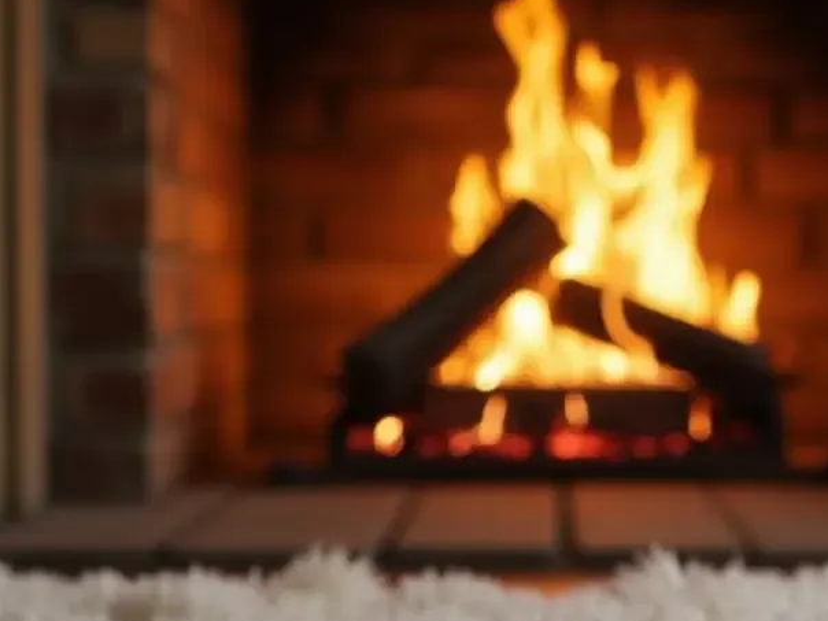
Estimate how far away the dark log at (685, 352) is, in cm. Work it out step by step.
Endpoints: (561, 281), (780, 407)
Actual size: about 41.1 cm
Size in pixels = sqrt((780 - 561)^2 + (407 - 281)^2) = 253 px
Focal length: about 1900 px
Distance from the camera = focal length * actual size / size in pixels = 1900 * 41.1 / 253 = 308.7 cm
